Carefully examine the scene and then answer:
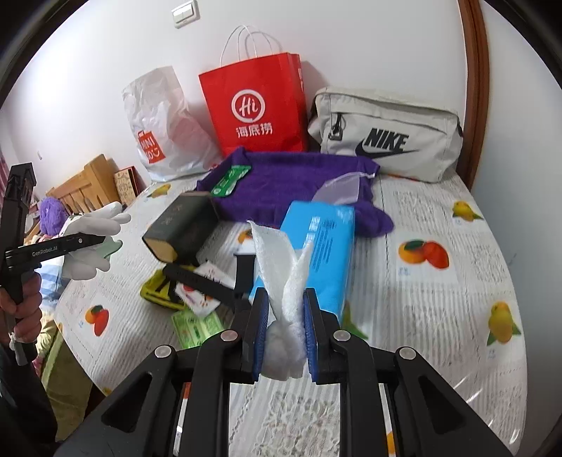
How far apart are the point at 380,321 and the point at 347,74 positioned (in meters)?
0.568

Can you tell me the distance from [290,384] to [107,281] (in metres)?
0.389

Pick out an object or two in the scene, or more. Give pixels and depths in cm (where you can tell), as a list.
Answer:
- yellow pouch (158, 292): 26.3 cm
- glove (85, 262)
- black strap (200, 281): 24.5 cm
- crumpled white tissue (281, 278): 12.4 cm
- blue tissue pack (316, 253)

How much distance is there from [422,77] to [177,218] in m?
0.673

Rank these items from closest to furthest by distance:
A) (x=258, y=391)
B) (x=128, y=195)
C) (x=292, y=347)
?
(x=292, y=347) < (x=258, y=391) < (x=128, y=195)

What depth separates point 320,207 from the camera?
10.85 inches

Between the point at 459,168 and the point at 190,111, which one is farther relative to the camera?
the point at 190,111

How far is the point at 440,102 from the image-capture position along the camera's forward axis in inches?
15.62

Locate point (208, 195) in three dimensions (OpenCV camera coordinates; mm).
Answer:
(-131, -73, 346)

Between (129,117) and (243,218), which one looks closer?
(243,218)

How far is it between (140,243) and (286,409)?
411 mm

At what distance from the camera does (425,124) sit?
33.7 centimetres

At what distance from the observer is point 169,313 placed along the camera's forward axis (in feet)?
0.845

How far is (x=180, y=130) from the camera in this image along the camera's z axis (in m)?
0.456

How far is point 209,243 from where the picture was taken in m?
0.349

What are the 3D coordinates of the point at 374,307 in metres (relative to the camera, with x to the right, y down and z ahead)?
(0.103, 0.080, 0.228)

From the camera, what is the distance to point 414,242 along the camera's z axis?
28.4cm

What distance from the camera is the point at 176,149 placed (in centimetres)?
47.3
